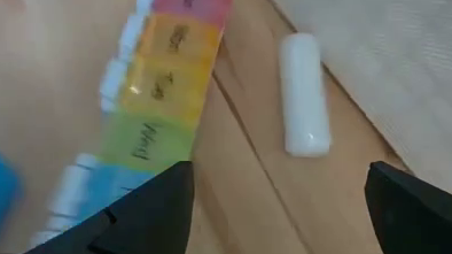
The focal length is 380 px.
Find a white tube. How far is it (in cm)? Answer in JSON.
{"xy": [308, 137], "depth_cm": 22.4}
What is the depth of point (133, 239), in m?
0.063
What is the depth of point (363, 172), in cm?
24.4
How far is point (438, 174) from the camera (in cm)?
22.2
